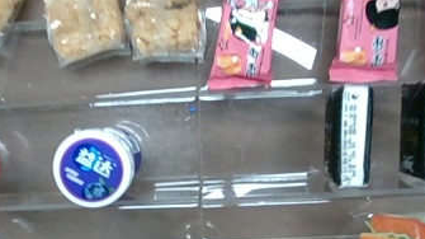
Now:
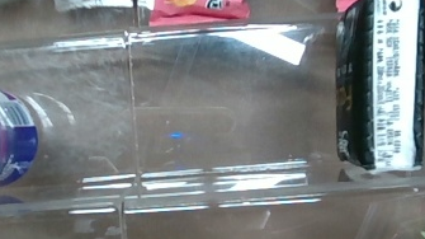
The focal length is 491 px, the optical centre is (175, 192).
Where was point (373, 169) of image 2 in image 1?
[340, 185]
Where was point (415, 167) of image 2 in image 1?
[364, 184]
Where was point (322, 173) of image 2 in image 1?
[316, 184]
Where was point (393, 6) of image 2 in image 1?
[353, 96]
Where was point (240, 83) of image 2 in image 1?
[264, 116]
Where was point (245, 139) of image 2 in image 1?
[266, 154]
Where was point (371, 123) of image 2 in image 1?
[339, 160]
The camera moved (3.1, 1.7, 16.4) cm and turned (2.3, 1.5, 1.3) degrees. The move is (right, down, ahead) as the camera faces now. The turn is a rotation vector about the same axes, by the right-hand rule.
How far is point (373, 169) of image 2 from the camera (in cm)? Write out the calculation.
Match in image 1: (340, 185)
Lens distortion: small
Corrected for the turn = (340, 185) rotated by (-2.3, -1.5, -1.3) degrees = (326, 201)
Disparity in x = 326 - 373 = -47 px
Pixels from centre = 326 - 175 = 151 px
Depth = (focal length * move right - pixels from centre * move ahead) / disparity = (491 * 3.1 - 151 * 16.4) / (-47) = (1522.1 - 2476.4) / (-47) = -954.3 / (-47) = 20.3 cm
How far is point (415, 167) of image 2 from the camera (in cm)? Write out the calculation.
Match in image 1: (364, 184)
Lens distortion: small
Corrected for the turn = (364, 184) rotated by (-2.3, -1.5, -1.3) degrees = (349, 200)
Disparity in x = 349 - 415 = -66 px
Pixels from centre = 349 - 175 = 174 px
Depth = (focal length * move right - pixels from centre * move ahead) / disparity = (491 * 3.1 - 174 * 16.4) / (-66) = (1522.1 - 2853.6) / (-66) = -1331.5 / (-66) = 20.2 cm
